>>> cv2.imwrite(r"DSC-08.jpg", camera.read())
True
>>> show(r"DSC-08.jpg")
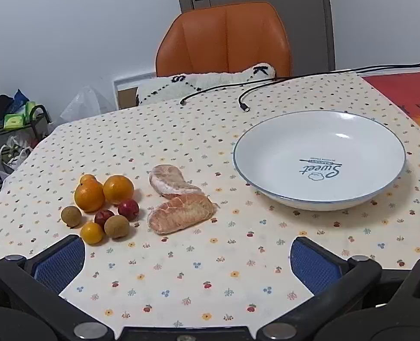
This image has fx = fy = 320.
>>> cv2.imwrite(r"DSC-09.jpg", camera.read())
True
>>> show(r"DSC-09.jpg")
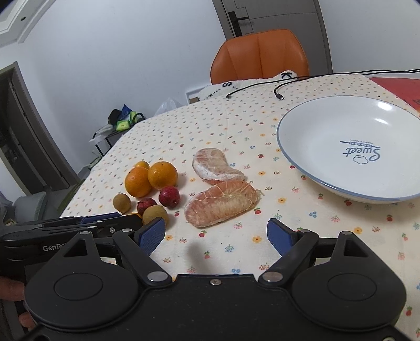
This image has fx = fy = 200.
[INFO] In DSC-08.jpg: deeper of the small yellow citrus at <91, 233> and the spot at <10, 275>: small yellow citrus at <91, 233>
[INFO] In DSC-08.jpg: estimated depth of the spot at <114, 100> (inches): 73
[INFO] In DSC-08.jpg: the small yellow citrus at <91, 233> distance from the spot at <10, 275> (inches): 11
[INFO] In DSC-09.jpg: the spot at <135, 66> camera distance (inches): 60
